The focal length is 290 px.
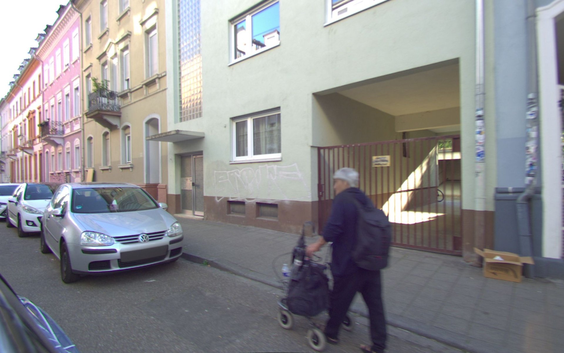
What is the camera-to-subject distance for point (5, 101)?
125ft

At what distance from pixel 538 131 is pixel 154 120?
11783mm

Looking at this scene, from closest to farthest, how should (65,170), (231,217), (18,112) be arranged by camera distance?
(231,217) < (65,170) < (18,112)

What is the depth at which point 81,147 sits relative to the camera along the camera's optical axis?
1742 centimetres

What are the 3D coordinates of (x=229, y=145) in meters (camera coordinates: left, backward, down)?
(1.39, -8.43, -0.83)

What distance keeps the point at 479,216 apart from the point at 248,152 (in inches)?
225

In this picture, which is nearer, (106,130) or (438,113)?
(438,113)

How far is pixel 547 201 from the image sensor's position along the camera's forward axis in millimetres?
3886

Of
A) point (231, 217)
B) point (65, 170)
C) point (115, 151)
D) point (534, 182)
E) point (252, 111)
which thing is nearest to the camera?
point (534, 182)

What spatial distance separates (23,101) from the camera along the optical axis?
31.7 m

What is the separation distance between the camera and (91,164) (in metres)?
17.2

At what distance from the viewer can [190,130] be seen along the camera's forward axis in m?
9.75

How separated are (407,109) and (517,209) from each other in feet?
19.8

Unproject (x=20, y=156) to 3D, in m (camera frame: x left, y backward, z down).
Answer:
(28.78, -32.84, -2.04)

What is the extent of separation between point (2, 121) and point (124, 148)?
45132mm

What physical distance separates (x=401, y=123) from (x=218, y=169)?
645 centimetres

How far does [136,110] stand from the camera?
12509 mm

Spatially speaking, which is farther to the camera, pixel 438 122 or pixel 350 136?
pixel 438 122

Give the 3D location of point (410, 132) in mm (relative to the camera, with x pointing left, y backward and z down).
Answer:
(-5236, -11568, -1655)

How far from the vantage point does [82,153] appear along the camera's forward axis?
1745 cm

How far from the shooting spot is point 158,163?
1242 cm

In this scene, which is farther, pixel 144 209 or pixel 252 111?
pixel 252 111

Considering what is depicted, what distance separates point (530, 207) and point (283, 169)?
4551 mm
